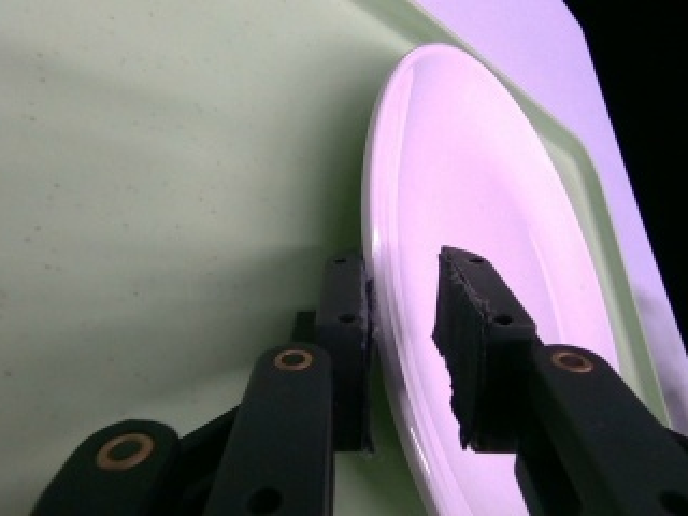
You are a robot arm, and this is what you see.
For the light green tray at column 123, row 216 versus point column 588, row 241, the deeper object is point column 588, row 241.
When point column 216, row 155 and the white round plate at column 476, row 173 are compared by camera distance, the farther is the white round plate at column 476, row 173.
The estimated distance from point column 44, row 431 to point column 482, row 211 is 0.175 m.
